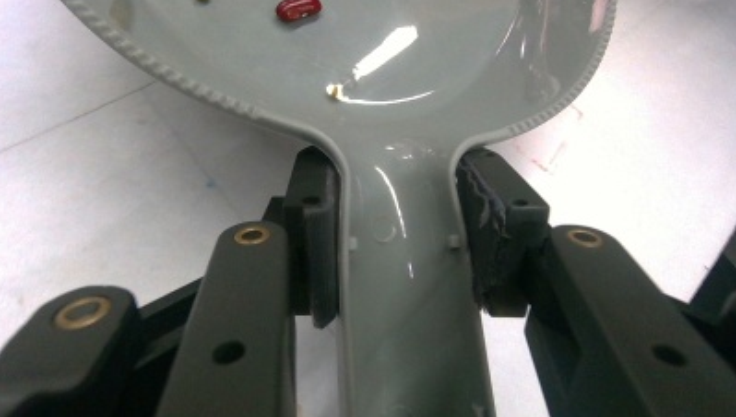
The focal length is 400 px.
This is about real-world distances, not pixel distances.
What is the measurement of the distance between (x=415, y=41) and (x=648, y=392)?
0.375ft

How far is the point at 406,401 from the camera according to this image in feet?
0.252

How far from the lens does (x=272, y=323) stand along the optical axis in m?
0.056

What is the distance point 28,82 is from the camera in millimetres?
129

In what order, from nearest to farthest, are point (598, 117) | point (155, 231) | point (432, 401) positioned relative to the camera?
point (432, 401) < point (155, 231) < point (598, 117)

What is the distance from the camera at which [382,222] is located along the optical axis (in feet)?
0.303

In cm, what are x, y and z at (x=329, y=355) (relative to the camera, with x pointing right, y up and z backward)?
(-1.2, -4.7, -12.6)

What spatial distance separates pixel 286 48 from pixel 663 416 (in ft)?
0.376

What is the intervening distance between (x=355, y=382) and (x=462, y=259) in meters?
0.034

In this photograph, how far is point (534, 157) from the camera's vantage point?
0.574ft

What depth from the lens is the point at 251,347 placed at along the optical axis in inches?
2.07

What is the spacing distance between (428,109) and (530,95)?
0.029 m

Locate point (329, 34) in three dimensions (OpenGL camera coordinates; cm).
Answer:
(-1.2, 5.3, -12.2)

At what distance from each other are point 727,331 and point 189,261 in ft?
0.425

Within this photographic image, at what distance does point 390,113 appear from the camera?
0.119 meters

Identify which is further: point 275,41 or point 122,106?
point 122,106

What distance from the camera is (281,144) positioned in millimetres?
147

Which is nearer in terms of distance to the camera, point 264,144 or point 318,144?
point 318,144

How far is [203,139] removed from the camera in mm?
140

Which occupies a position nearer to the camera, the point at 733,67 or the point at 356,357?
the point at 356,357

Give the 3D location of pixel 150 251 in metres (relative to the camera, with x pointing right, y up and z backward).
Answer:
(-0.067, -0.013, -0.123)

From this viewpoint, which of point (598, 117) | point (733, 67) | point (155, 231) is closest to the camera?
point (155, 231)
